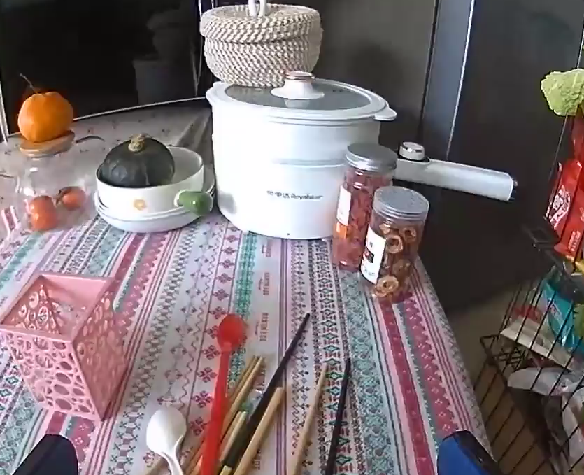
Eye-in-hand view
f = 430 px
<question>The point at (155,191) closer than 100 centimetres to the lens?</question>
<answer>Yes.</answer>
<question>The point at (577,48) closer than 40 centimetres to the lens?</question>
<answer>No.</answer>
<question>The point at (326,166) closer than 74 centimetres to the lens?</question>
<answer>Yes.</answer>
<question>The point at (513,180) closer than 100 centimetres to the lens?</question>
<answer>Yes.</answer>
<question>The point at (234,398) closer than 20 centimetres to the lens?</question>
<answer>No.</answer>
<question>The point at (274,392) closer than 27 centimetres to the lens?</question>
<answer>No.</answer>
